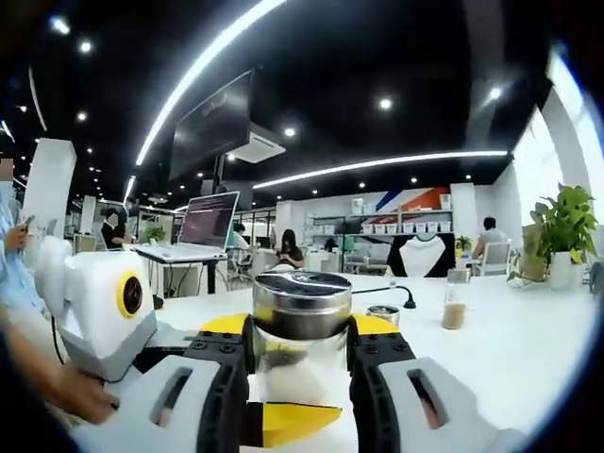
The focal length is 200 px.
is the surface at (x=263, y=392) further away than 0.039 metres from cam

Yes

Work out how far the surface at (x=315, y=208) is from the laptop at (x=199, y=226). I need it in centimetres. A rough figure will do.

506

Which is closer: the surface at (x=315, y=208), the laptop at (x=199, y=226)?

laptop at (x=199, y=226)

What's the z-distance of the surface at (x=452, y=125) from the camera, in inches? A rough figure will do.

93

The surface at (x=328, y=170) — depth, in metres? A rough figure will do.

4.15

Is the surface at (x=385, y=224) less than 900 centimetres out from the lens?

Yes

